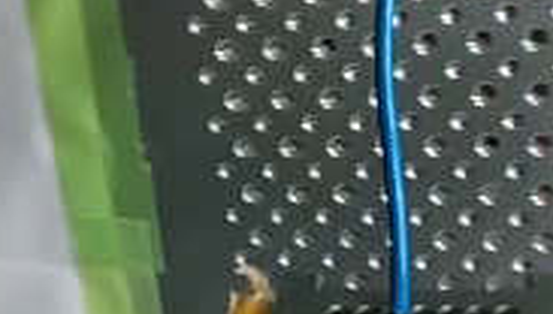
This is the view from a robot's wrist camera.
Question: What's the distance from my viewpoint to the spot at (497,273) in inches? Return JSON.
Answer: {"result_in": 14.0}

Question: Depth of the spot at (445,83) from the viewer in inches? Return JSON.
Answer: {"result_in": 13.2}

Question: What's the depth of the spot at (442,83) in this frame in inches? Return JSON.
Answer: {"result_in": 13.2}

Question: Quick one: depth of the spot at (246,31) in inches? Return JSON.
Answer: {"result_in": 14.1}

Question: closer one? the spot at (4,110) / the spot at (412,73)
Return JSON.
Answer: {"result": "spot at (412,73)"}

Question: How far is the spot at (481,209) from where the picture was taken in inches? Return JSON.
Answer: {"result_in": 13.7}

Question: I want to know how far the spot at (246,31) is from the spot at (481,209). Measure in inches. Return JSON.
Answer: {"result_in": 4.5}

